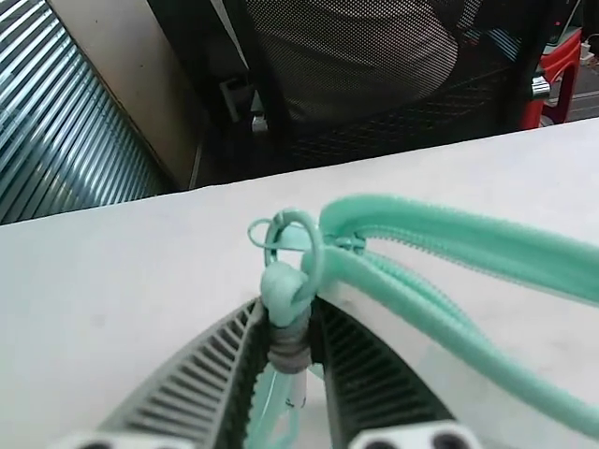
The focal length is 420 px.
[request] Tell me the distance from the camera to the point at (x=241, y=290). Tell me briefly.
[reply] 380 millimetres.
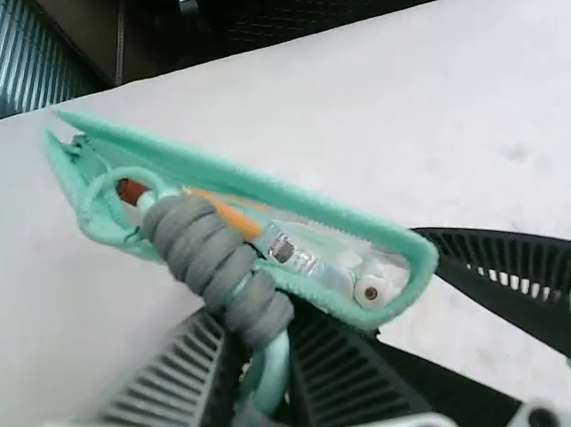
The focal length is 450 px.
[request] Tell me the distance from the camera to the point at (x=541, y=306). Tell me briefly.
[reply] 142 millimetres.
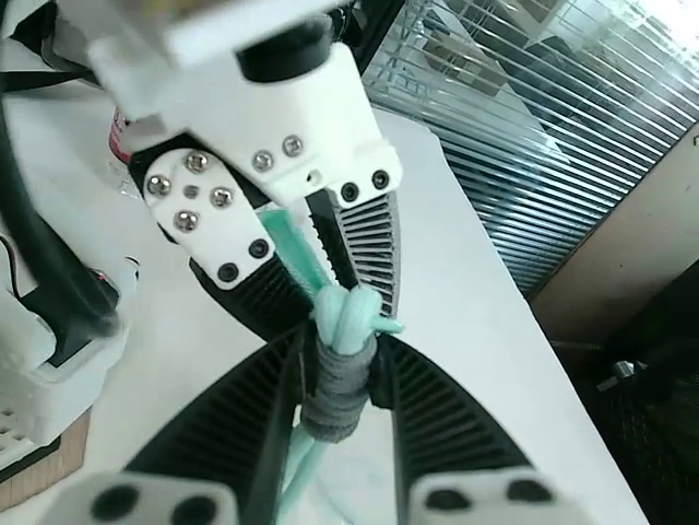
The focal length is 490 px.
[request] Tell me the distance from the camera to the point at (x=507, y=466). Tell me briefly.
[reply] 87 millimetres.
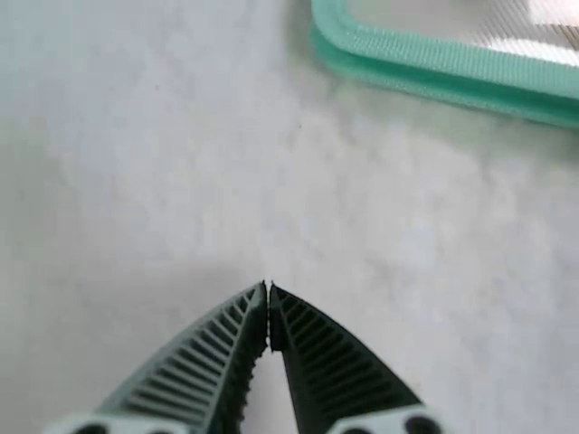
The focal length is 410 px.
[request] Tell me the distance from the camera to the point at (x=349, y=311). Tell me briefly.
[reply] 162 millimetres.
